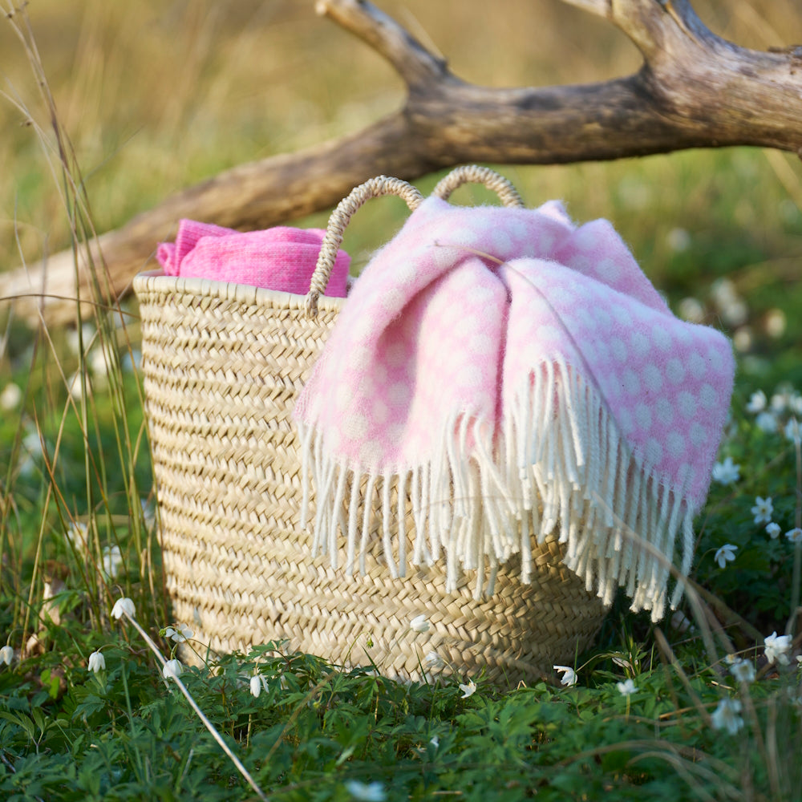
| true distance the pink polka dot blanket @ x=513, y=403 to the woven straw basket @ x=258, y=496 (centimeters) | 28 |
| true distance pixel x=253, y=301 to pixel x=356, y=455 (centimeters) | 17 |
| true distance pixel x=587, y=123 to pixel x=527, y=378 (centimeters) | 56 |
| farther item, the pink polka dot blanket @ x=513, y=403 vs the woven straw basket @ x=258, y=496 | woven straw basket |
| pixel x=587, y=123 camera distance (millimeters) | 1405 |
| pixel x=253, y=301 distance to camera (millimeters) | 1087 |
